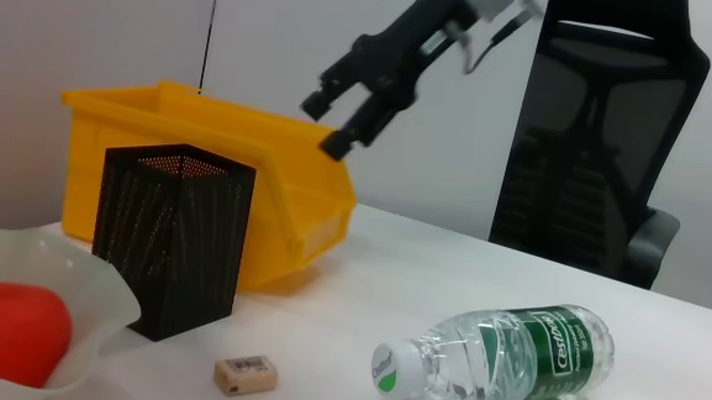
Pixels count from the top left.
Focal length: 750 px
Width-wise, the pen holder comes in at 95 millimeters.
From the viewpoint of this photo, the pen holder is 462 millimeters away.
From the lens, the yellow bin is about 681 millimeters away.
